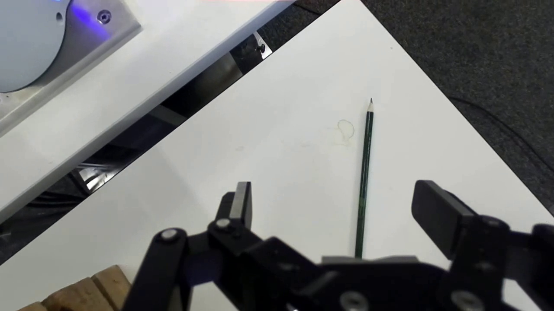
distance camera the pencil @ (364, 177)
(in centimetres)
31 centimetres
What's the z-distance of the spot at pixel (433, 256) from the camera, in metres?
0.30 metres
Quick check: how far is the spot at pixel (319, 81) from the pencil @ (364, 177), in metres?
0.11 metres
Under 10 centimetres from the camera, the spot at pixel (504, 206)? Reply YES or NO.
NO
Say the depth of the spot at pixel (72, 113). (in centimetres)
33 centimetres
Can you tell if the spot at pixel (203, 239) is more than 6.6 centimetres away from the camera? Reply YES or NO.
YES
